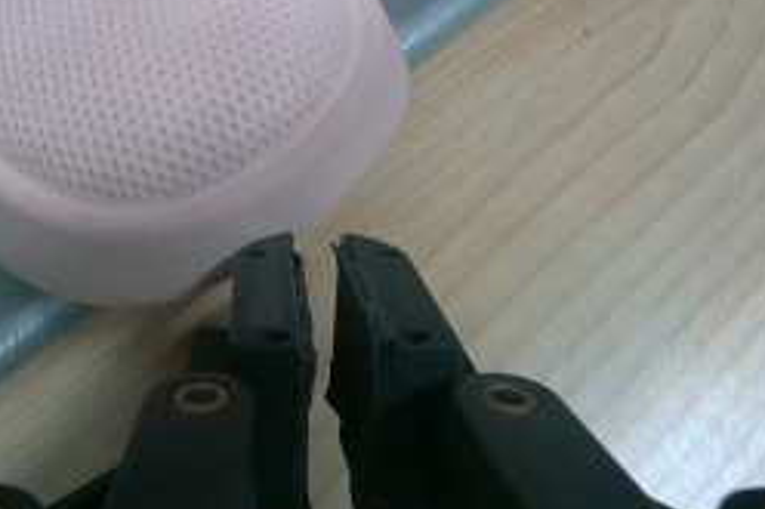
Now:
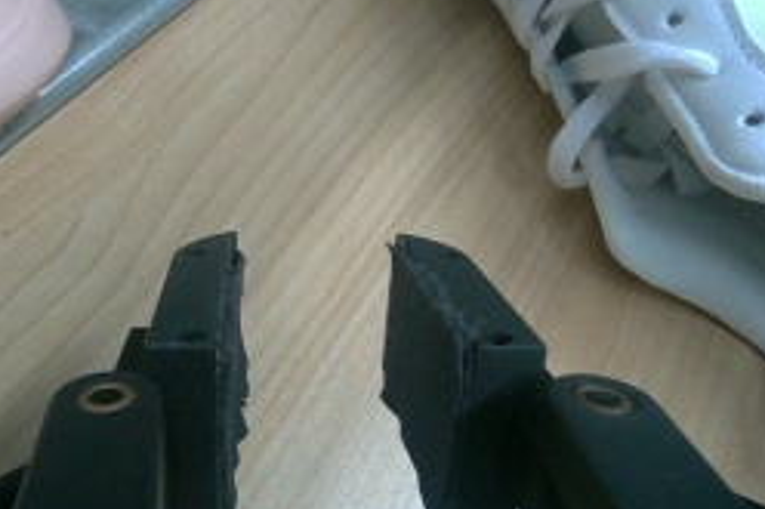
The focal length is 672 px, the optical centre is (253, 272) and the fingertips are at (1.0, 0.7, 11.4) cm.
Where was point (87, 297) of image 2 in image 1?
[686, 114]
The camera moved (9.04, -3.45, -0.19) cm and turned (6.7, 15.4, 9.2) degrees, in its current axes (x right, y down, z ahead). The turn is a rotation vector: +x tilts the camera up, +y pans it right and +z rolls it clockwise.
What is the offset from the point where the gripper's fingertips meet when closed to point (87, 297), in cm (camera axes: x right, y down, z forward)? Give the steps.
Same point in image 1: (686, 114)
Lens distortion: small
Without the rotation = (686, 114) rotated by (-6.7, -15.4, -9.2) degrees = (438, 164)
Disparity in x = 438 − 87 = 351 px
Pixels from centre = 438 − 253 = 185 px
Depth = (focal length × move right − pixels from centre × move ahead) ÷ disparity = (672 × 9.04 − 185 × (-0.19)) ÷ 351 = (6074.88 − (-35.15)) ÷ 351 = 6110.03 ÷ 351 = 17.4 cm
Right of the camera = (x − centre x) × depth ÷ focal length = (87 − 253) × 17.4 ÷ 672 = -4.3 cm
Down from the camera = (y − centre y) × depth ÷ focal length = (297 − 272) × 17.4 ÷ 672 = 0.6 cm
From the fingertips = (right, down, depth) − fingertips = (-4.3, 0.6, 17.4) − (1.0, 0.7, 11.4) = (-5.3, -0.1, 6.0) cm
Between the fingers? no
